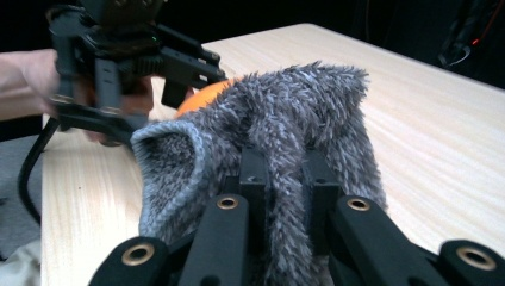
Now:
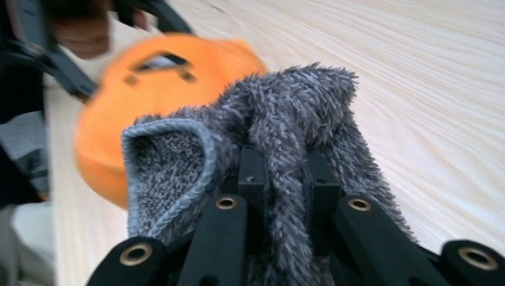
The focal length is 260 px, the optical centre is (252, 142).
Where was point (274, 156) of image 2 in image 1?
moved
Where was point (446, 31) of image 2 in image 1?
[429, 138]
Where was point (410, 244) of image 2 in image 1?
on the gripper
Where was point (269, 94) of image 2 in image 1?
moved
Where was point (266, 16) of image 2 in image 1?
hidden
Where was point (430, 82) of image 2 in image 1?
[421, 189]
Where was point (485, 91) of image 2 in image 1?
[468, 205]
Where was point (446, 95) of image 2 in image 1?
[436, 205]
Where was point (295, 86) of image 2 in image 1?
moved
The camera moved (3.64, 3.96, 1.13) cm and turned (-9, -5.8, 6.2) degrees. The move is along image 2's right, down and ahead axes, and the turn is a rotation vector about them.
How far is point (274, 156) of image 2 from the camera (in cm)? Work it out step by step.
Same point in image 1: it moved, so can't triangulate
Estimated depth ≈ 8.3 cm
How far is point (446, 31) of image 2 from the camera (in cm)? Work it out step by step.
Same point in image 1: (429, 138)
Lens distortion: small
Corrected for the turn = (429, 138) rotated by (9, 5.8, -6.2) degrees = (471, 72)
Shift in y = 72 - 31 = 41 px
Pixels from centre = 72 - 142 = -70 px
Depth = (focal length * move down - pixels from centre * move ahead) / shift = (260 * 3.96 - (-70) * 1.13) / 41 = (1029.6 - (-79.1)) / 41 = 1108.7 / 41 = 27.0 cm
